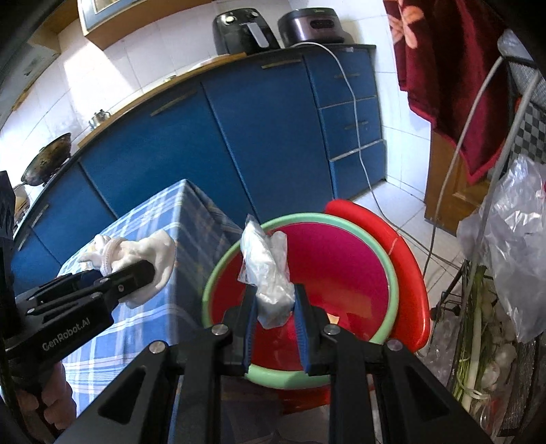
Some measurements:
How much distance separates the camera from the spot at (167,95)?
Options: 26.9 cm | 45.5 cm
45.5 cm
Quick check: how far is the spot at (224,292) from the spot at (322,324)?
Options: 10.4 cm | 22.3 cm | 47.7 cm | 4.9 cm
22.3 cm
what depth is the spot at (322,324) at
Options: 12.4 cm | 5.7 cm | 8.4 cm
8.4 cm
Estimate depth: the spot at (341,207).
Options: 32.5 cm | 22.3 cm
32.5 cm
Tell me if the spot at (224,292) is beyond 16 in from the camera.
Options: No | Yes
No
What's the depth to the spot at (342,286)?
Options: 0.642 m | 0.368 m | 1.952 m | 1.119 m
0.368 m
